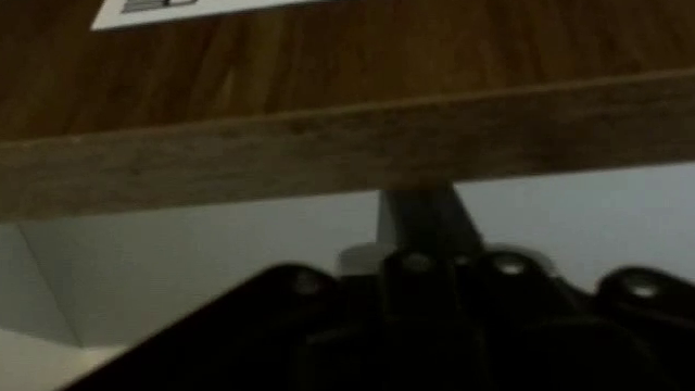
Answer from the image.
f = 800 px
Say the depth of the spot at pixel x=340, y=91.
About 13.9 cm.
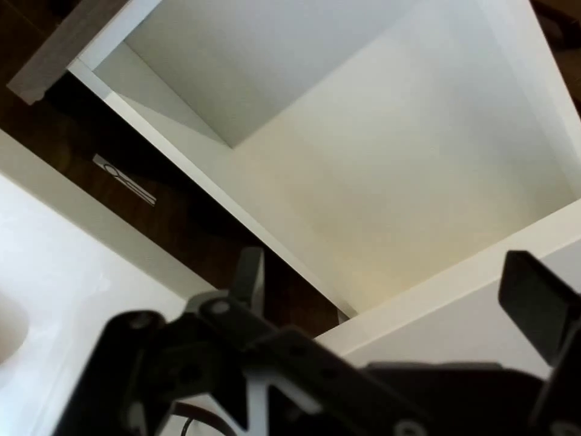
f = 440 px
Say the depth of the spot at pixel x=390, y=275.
About 59.4 cm.
